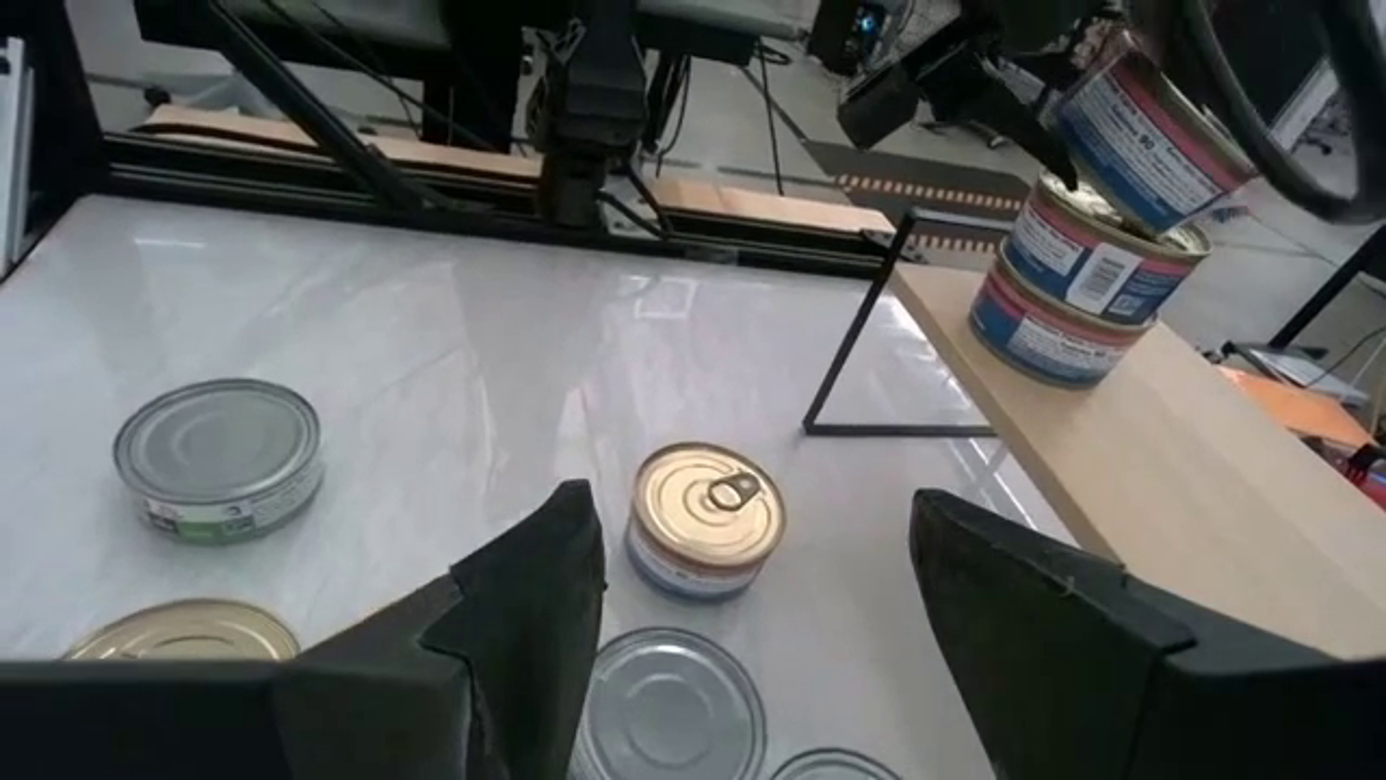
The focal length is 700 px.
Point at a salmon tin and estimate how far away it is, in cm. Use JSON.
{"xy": [1144, 126], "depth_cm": 28.6}
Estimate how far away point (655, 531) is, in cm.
36.4
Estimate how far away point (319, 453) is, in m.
0.364
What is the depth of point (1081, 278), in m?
0.331
